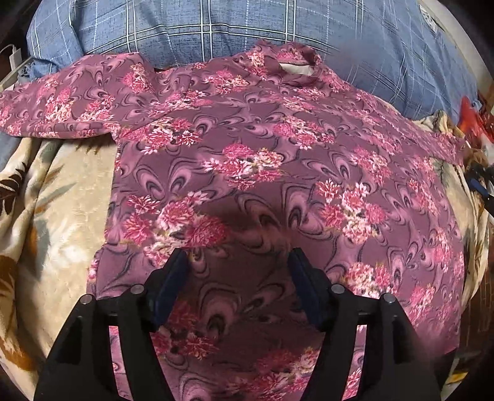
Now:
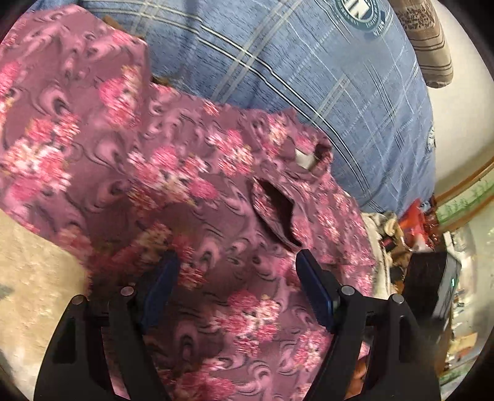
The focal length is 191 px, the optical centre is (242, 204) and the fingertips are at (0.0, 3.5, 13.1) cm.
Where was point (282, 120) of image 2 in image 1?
[256, 49]
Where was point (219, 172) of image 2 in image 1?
[217, 94]
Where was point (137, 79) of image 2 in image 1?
[141, 68]
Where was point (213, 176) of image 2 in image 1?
[212, 97]
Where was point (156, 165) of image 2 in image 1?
[167, 101]
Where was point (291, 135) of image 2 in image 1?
[267, 54]
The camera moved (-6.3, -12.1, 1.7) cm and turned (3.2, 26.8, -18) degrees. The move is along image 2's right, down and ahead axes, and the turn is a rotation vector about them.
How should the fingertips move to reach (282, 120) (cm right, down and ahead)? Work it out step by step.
In image 1: (256, 49)
Lens distortion: too large to triangulate
Depth ≈ 22.1 cm
Right of the camera ≈ 5.0 cm
Down from the camera ≈ -10.8 cm
From the fingertips = (right, down, depth) - fingertips = (5.0, -10.8, 22.1) - (0.0, 3.5, 13.1) = (5.0, -14.3, 9.0) cm
Between the fingers? no
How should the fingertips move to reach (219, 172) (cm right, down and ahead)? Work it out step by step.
In image 1: (217, 94)
Lens distortion: too large to triangulate
Depth ≈ 16.7 cm
Right of the camera = (x - centre x) · depth / focal length = (219 - 242) · 16.7 / 191 = -2.0 cm
Down from the camera = (y - centre y) · depth / focal length = (172 - 204) · 16.7 / 191 = -2.8 cm
From the fingertips = (right, down, depth) - fingertips = (-2.0, -2.8, 16.7) - (0.0, 3.5, 13.1) = (-2.0, -6.3, 3.6) cm
Between the fingers? no
